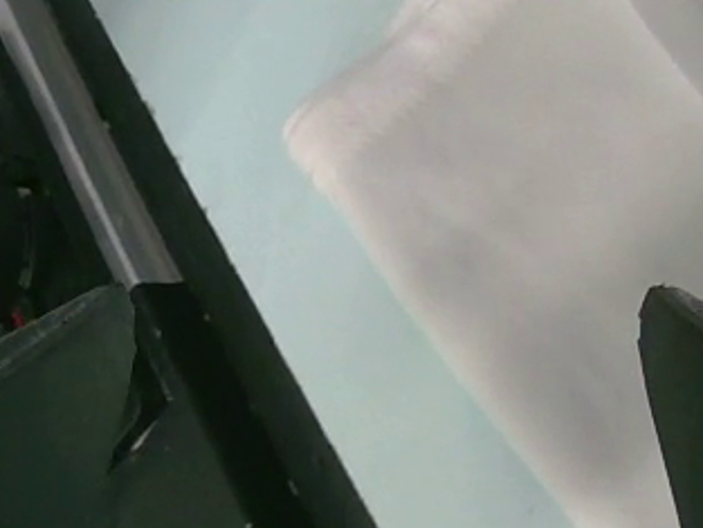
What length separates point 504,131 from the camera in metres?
0.211

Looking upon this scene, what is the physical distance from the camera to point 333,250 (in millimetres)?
250

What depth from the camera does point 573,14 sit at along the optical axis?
19.8 centimetres

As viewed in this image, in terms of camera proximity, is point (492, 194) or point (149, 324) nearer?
point (492, 194)

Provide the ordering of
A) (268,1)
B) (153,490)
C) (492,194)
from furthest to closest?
(153,490) > (268,1) > (492,194)

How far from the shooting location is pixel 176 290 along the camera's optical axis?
0.308 meters

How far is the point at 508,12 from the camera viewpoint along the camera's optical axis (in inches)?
8.27

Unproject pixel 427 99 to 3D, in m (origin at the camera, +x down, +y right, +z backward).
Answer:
(-0.042, 0.020, -0.223)

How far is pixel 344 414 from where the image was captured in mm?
247

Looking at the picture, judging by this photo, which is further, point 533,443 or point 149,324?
point 149,324

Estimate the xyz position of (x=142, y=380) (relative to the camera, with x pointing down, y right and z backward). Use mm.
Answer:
(39, -70, -301)

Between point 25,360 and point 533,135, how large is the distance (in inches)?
5.22

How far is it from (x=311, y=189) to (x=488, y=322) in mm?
72

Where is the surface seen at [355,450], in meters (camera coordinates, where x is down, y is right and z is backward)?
(0.051, 0.002, -0.244)

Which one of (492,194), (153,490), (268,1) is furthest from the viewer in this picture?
(153,490)

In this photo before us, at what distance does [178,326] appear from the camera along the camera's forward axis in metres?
0.300

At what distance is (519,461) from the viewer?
0.685 ft

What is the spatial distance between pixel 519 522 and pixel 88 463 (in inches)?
4.48

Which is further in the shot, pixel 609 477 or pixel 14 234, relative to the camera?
pixel 14 234

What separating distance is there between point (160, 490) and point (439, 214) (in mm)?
142

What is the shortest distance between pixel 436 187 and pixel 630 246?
0.176 ft

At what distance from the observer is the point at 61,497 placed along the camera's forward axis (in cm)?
12.2

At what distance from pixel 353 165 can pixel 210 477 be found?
0.376 ft
